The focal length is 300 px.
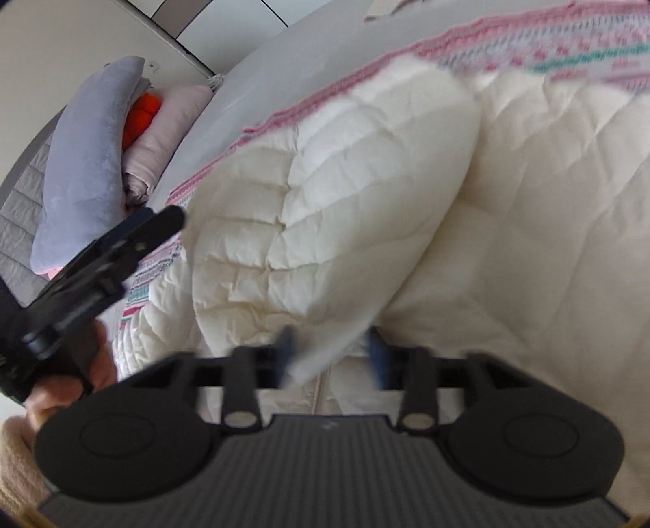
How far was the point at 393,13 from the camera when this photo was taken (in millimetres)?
396

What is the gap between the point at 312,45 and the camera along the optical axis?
56.6cm

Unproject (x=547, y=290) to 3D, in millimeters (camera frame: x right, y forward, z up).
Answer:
(96, 106, -13)

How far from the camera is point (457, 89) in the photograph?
0.459ft

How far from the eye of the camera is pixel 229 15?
142.5 centimetres

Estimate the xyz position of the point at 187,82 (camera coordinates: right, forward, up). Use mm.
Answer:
(-1019, 1729, 1301)

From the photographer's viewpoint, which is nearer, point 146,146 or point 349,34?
point 349,34

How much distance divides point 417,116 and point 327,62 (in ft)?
1.307

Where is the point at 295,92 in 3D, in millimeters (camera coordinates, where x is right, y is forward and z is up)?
(-54, 446, 282)

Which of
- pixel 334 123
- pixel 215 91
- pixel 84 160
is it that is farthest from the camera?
pixel 215 91

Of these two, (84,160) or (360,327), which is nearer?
(360,327)

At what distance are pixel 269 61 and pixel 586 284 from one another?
3.047 feet

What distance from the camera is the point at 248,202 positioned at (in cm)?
19.0

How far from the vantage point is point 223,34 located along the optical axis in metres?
1.566

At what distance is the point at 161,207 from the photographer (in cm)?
65.0

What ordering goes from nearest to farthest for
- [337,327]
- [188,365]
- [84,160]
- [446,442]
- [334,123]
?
[446,442]
[188,365]
[337,327]
[334,123]
[84,160]

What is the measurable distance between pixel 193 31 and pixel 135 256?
2313 millimetres

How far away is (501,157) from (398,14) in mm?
438

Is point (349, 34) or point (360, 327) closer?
point (360, 327)

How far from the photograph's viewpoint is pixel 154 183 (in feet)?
2.743

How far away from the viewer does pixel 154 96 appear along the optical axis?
916 millimetres

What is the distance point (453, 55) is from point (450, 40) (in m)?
0.045

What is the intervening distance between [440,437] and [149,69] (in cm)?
230.4
